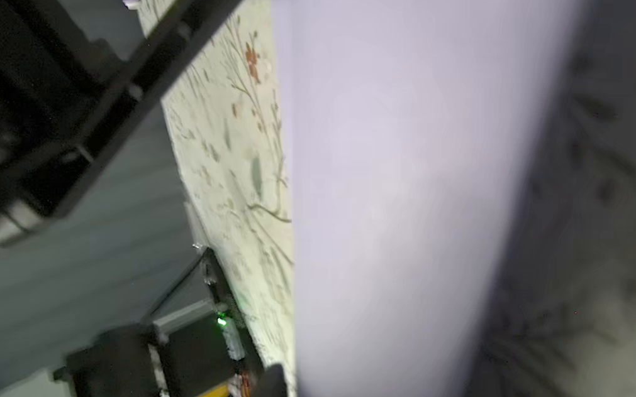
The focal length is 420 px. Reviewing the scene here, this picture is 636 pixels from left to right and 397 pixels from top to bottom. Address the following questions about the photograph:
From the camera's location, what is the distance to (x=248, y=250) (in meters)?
0.279

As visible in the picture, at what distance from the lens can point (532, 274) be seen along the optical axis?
0.057 m

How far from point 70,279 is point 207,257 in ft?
1.009

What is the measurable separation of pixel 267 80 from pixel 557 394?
109mm

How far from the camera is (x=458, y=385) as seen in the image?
0.262 ft

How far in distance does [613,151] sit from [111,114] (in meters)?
0.079

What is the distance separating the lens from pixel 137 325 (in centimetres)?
41.2

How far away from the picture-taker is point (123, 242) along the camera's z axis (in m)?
0.691

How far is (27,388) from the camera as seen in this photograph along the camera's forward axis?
36.2cm

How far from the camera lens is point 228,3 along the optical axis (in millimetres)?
76

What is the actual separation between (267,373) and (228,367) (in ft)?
1.101

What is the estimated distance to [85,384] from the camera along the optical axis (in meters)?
0.373

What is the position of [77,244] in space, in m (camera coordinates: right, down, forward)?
(-0.346, 0.058, 0.660)

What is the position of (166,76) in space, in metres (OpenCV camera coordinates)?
(-0.027, -0.021, 0.078)

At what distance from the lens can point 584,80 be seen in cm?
4.1

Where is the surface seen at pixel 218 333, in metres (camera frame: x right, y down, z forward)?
(-0.091, 0.115, 0.423)

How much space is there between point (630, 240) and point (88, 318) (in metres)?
0.806
